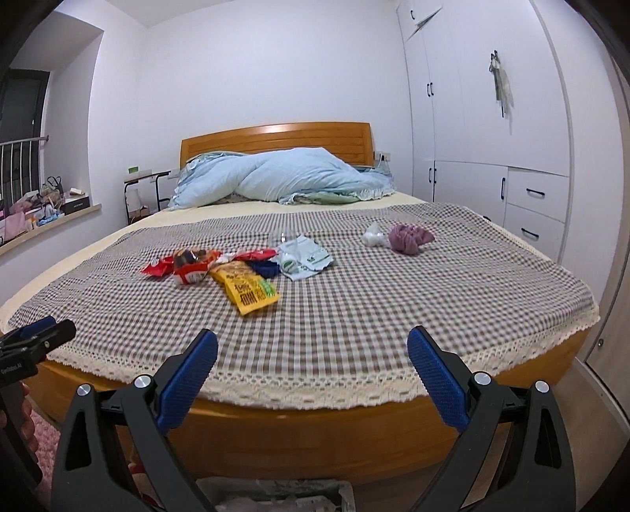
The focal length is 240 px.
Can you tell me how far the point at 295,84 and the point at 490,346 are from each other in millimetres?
2345

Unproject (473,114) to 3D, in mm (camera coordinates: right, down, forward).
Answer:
(991, -908, 1053)

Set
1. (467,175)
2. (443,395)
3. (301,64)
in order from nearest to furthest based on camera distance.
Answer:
(443,395) → (467,175) → (301,64)

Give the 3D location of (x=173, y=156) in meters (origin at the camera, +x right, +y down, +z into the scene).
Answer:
(-1.360, -1.016, 1.909)

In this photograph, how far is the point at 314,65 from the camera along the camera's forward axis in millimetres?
1716

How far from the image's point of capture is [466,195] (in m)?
1.348

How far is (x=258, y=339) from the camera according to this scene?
27.4 cm

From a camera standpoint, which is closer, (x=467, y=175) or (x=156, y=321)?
(x=156, y=321)

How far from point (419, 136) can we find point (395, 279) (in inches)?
80.39

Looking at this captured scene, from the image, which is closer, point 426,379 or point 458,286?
point 426,379

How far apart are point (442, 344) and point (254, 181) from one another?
1.380 m

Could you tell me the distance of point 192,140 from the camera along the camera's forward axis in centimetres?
184.2

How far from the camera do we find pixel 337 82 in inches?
70.41

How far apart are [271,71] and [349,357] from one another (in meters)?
2.409

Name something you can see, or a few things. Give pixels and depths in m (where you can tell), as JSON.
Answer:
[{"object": "white crumpled tissue", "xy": [373, 237], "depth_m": 0.562}, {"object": "yellow packet", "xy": [248, 290], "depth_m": 0.331}, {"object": "cluttered sill", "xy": [43, 205]}, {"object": "purple cloth", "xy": [410, 238], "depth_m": 0.497}, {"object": "blue duvet", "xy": [276, 177], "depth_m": 1.285}, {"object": "pale green-white pouch", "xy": [305, 258], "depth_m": 0.515}]

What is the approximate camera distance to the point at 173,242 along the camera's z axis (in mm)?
699

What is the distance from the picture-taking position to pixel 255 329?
0.949ft

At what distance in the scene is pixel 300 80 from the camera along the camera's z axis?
1.769 meters
